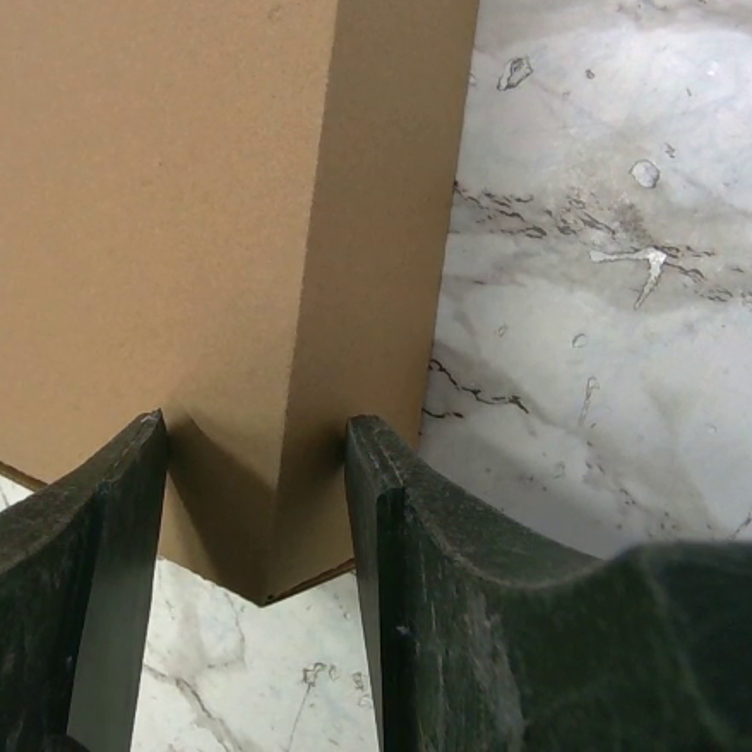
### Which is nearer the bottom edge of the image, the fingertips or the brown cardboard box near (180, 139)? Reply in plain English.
The fingertips are nearer the bottom of the image than the brown cardboard box near (180, 139).

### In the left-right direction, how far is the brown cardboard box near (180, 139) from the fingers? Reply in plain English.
My estimate is 1.6 centimetres left.

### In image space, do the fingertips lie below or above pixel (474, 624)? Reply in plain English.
The fingertips appear above pixel (474, 624) in the photo.

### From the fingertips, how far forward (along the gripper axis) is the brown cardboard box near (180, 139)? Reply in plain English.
About 4.8 centimetres along the axis.

